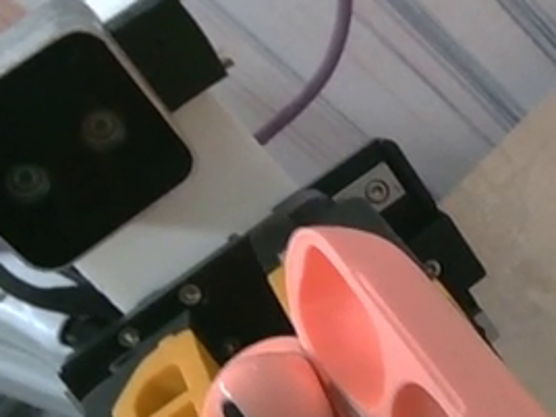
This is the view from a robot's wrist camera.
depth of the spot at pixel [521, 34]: 71 centimeters.
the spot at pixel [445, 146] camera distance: 75 centimeters.
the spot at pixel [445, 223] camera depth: 20 centimeters.
